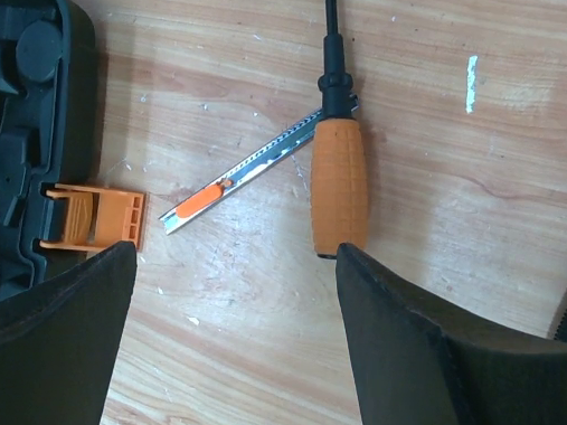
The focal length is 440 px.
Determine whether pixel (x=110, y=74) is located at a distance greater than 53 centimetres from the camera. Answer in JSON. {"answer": false}
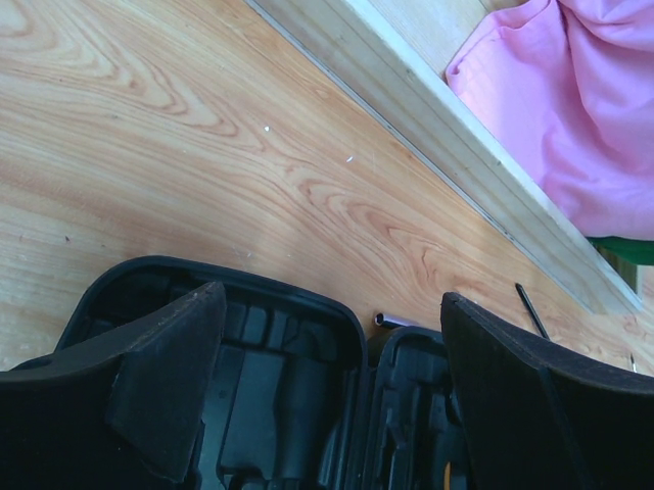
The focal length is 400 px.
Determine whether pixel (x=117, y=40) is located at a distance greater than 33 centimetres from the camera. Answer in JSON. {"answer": false}
